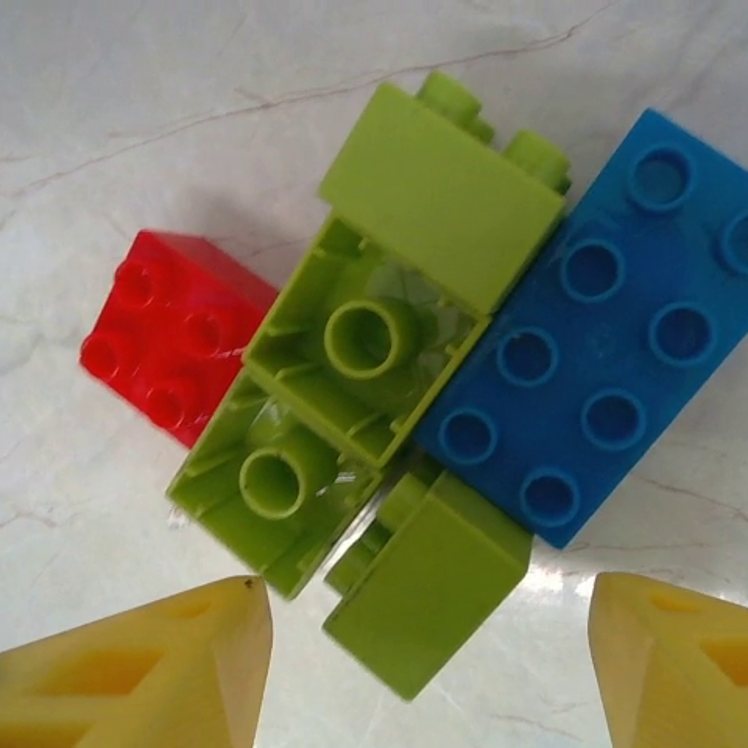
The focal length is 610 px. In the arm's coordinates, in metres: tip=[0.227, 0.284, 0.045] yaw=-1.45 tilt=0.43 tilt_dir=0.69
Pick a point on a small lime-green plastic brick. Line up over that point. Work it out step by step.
Small lime-green plastic brick: pixel (429, 580)
Where the gripper would land: (433, 596)
Error right in the image ≈ -0.001 m
Error up in the image ≈ 0.003 m
Image right, in the arm's axes = (cos(yaw), sin(yaw)) = (cos(-1.45), sin(-1.45)) = (0.121, -0.993)
Image up, in the arm's axes = (-sin(yaw), cos(yaw)) = (0.993, 0.121)
Move = error right × image right + error up × image up = -0.001 × (0.121, -0.993) + 0.003 × (0.993, 0.121) = (0.003, 0.001) m
Target = tip + move = (0.227, 0.284) + (0.003, 0.001) = (0.230, 0.285) m
Distance to move = √(0.003² + 0.001²) = 0.003 m
Lined up already (within 0.02 m)? 0.003 < 0.02, so yes
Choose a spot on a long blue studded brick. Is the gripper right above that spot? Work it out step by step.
Long blue studded brick: pixel (636, 320)
Where the gripper would land: (433, 596)
Error right in the image ≈ 0.030 m
Error up in the image ≈ 0.044 m
Image right, in the arm's axes = (cos(yaw), sin(yaw)) = (cos(-1.45), sin(-1.45)) = (0.121, -0.993)
Image up, in the arm's axes = (-sin(yaw), cos(yaw)) = (0.993, 0.121)
Move = error right × image right + error up × image up = 0.030 × (0.121, -0.993) + 0.044 × (0.993, 0.121) = (0.047, -0.024) m
Target = tip + move = (0.227, 0.284) + (0.047, -0.024) = (0.274, 0.260) m
Distance to move = √(0.047² + (-0.024)²) = 0.053 m
Lined up (within 0.02 m)? 0.053 ≥ 0.02, so no
